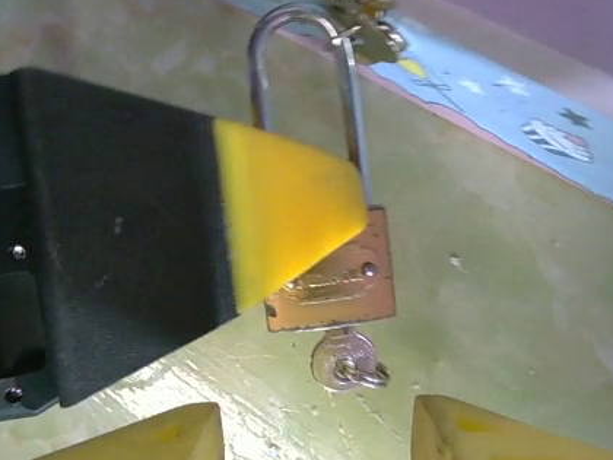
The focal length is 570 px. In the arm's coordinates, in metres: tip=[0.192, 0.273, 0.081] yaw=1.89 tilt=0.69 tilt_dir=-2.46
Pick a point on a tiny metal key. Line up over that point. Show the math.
Tiny metal key: at (346, 364)
Going straight down, the gripper lands at: (369, 393)
Gap right in the picture ≈ -0.004 m
Gap up in the picture ≈ 0.007 m
Picture right, in the arm's axes = (cos(yaw), sin(yaw)) = (cos(1.89), sin(1.89)) = (-0.314, 0.949)
Picture up, in the arm's axes = (-sin(yaw), cos(yaw)) = (-0.949, -0.314)
Move = gap right × picture right + gap up × picture up = -0.004 × (-0.314, 0.949) + 0.007 × (-0.949, -0.314) = (-0.005, -0.006) m
Target = tip + move = (0.192, 0.273) + (-0.005, -0.006) = (0.187, 0.267) m
Length of the move = √((-0.005)² + (-0.006)²) = 0.008 m
Lined up before moving (within 0.02 m)? 0.008 < 0.02, so yes
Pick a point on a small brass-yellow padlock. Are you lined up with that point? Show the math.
Small brass-yellow padlock: at (336, 288)
Going straight down, the gripper lands at: (369, 393)
Gap right in the picture ≈ -0.004 m
Gap up in the picture ≈ 0.023 m
Picture right, in the arm's axes = (cos(yaw), sin(yaw)) = (cos(1.89), sin(1.89)) = (-0.314, 0.949)
Picture up, in the arm's axes = (-sin(yaw), cos(yaw)) = (-0.949, -0.314)
Move = gap right × picture right + gap up × picture up = -0.004 × (-0.314, 0.949) + 0.023 × (-0.949, -0.314) = (-0.021, -0.011) m
Target = tip + move = (0.192, 0.273) + (-0.021, -0.011) = (0.171, 0.262) m
Length of the move = √((-0.021)² + (-0.011)²) = 0.024 m
Lined up (within 0.02 m)? 0.024 ≥ 0.02, so no
